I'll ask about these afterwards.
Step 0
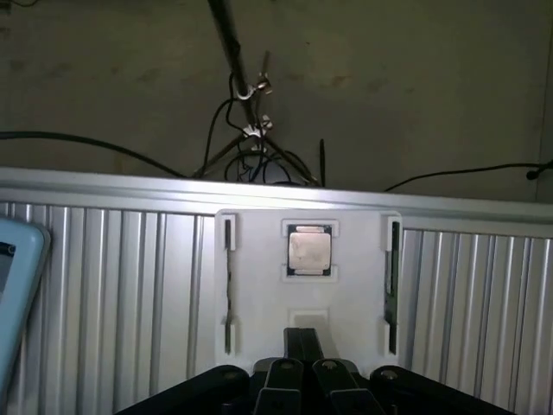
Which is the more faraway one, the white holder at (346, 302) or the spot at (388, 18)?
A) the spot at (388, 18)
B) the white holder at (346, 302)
A) the spot at (388, 18)
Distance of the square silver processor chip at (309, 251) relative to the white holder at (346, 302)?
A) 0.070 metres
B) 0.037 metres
A) 0.070 metres
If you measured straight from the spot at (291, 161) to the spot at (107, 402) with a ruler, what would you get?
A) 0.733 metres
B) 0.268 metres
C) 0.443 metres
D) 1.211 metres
A) 0.733 metres
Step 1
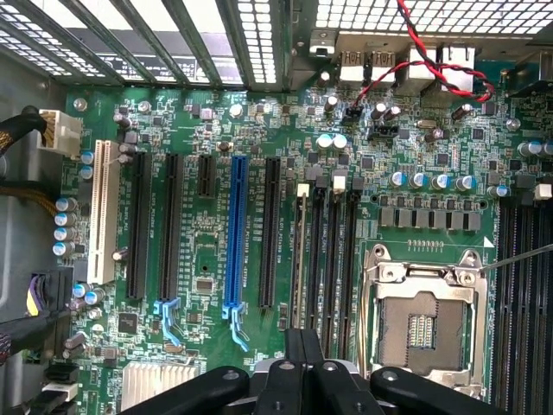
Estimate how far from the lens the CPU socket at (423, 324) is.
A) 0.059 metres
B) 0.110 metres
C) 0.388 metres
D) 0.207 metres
D) 0.207 metres
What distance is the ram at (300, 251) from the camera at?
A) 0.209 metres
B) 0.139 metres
A) 0.209 metres
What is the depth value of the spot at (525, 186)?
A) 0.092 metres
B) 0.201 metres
B) 0.201 metres
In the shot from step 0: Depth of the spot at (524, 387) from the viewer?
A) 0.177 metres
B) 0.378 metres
B) 0.378 metres
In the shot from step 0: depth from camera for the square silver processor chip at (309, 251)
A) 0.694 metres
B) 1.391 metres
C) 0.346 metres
C) 0.346 metres
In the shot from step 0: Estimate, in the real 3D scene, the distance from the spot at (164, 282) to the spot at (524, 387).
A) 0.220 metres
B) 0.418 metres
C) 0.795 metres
B) 0.418 metres
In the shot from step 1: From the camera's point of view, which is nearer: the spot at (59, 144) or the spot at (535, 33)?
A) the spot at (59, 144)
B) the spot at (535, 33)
B) the spot at (535, 33)
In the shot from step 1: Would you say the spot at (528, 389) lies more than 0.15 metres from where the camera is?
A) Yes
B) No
A) Yes
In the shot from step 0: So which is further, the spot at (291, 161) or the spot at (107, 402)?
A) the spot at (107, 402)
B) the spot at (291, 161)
B) the spot at (291, 161)
